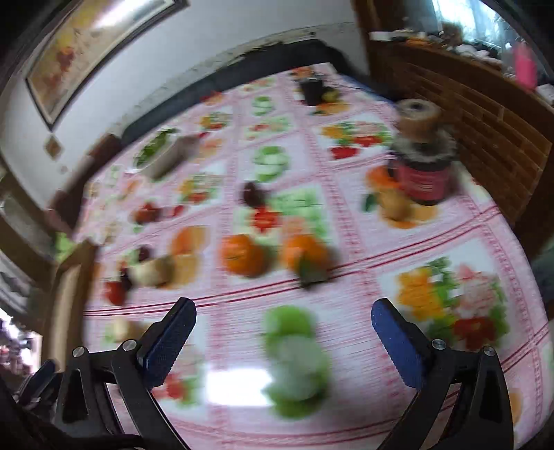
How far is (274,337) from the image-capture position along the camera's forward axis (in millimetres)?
144

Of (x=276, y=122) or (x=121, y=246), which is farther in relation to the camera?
(x=276, y=122)

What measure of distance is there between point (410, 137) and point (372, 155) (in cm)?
10.6

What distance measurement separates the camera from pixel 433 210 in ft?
0.515

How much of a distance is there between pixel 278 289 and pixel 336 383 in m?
0.086

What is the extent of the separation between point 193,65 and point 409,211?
70.76 inches

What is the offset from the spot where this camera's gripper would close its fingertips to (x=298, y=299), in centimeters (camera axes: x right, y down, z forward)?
(1.1, 1.0, 2.8)

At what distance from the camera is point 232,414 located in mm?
112

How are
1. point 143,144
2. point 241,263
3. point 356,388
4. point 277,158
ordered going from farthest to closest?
point 143,144 > point 277,158 > point 241,263 > point 356,388

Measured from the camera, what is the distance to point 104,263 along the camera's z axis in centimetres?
29.2

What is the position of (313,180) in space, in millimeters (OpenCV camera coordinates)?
(34, -63, 229)

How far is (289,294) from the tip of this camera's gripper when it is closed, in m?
0.034

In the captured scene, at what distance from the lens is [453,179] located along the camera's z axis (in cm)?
15.5

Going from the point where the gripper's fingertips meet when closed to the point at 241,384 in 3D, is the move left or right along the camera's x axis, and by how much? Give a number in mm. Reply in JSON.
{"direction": "left", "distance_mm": 31}

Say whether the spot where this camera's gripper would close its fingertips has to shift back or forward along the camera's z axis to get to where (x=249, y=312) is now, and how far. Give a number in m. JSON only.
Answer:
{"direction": "forward", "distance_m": 0.034}

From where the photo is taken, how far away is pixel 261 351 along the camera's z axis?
139 mm

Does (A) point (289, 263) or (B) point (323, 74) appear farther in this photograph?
(B) point (323, 74)

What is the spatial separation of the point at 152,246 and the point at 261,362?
8.89 inches

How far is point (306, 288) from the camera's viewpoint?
16.1 centimetres

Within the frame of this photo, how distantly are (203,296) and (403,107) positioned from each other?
230 millimetres

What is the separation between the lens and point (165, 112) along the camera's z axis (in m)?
1.186

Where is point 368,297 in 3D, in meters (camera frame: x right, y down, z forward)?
(0.061, 0.042, 0.139)

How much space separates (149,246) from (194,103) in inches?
54.17

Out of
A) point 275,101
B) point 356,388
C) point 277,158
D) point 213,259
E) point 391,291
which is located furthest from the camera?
point 275,101

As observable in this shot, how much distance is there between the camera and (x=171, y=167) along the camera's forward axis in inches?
15.46

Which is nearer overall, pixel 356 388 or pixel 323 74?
pixel 356 388

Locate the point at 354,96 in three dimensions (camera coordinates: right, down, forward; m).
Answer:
(0.139, -0.275, 0.332)
